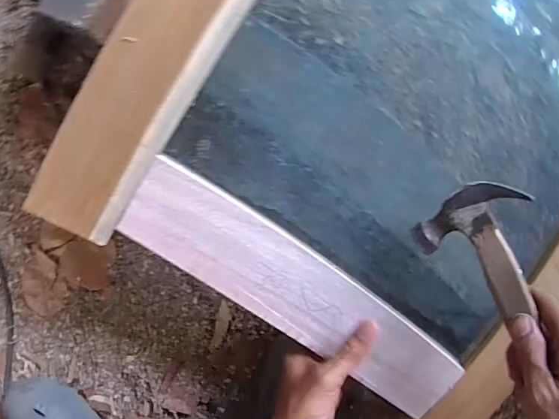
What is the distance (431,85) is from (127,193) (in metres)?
0.325

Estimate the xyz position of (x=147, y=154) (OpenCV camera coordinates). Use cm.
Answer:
(-9.9, -4.3, 34.3)

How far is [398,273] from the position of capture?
0.400 m

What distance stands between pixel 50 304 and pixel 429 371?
415 millimetres

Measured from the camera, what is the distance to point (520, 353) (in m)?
0.310

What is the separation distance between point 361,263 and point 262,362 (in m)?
0.179

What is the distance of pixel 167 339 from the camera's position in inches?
19.05

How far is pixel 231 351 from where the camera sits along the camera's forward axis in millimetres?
488

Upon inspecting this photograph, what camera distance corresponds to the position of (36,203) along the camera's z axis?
0.338m

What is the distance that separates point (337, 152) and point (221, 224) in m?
0.111

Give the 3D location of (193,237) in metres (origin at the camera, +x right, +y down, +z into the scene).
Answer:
(-0.068, 0.022, 0.360)

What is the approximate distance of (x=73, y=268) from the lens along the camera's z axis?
0.471 m

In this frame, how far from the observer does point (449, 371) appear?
1.348 ft

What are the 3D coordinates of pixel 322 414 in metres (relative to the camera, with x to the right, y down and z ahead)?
(0.042, 0.162, 0.351)

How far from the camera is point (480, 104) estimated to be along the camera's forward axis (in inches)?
18.13

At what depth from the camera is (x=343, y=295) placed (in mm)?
385
